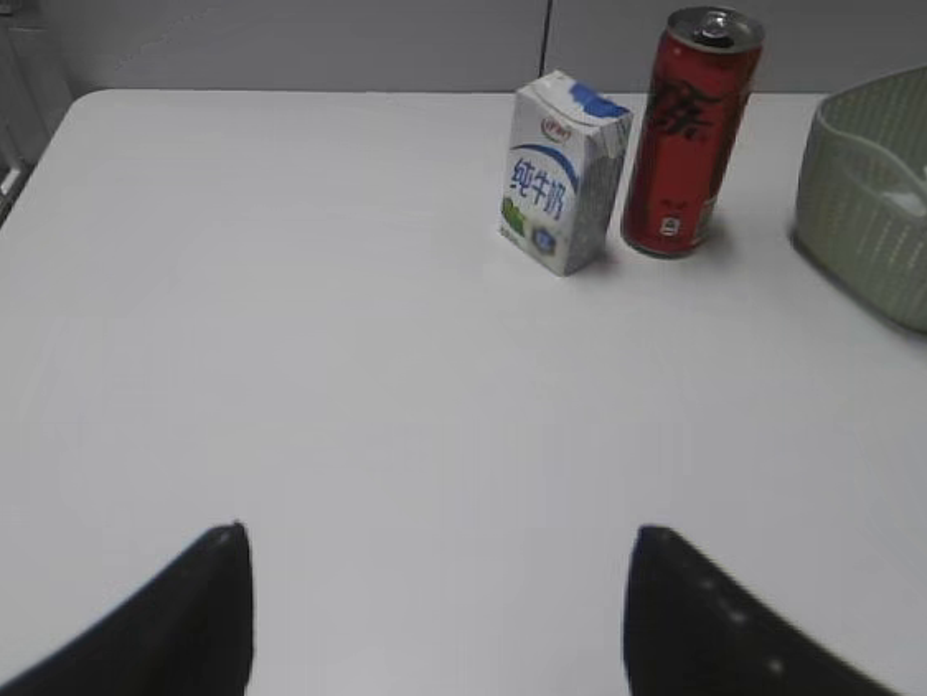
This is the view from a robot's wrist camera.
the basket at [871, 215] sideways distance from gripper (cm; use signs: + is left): -24.8
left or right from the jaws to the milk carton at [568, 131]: right
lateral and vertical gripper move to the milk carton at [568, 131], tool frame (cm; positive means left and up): -7.6, 3.5
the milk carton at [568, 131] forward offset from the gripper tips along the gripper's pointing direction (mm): 359
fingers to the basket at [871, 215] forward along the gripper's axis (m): 0.359
